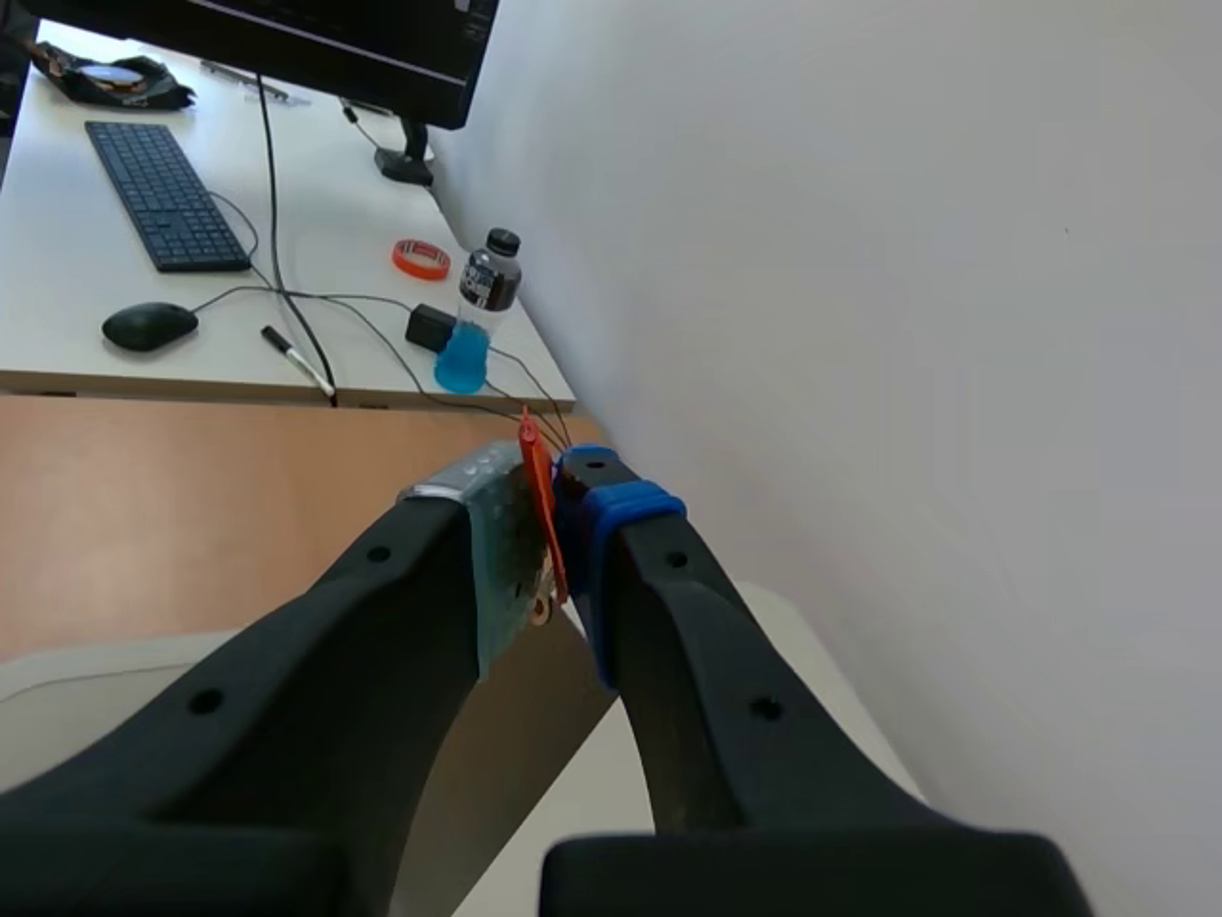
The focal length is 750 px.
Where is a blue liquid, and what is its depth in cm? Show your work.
Location: (461, 371)
Edge pixels: (458, 392), (466, 324)
Span in pixels = sqrt((466 - 458)^2 + (392 - 324)^2) = 68 px
Real span ≈ 9.2 cm
Distance from the camera = focal length * real span / span in pixels = 750 * 9.2 / 68 = 101.5 cm
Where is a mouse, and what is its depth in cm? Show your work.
Location: (146, 325)
Edge pixels: (105, 337), (194, 315)
Span in pixels = sqrt((194 - 105)^2 + (337 - 315)^2) = 92 px
Real span ≈ 9.8 cm
Distance from the camera = focal length * real span / span in pixels = 750 * 9.8 / 92 = 79.9 cm
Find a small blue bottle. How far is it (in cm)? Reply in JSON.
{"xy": [489, 281], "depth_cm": 90.2}
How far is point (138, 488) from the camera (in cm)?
71.1
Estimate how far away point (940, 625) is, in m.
0.640
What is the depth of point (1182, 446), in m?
0.495
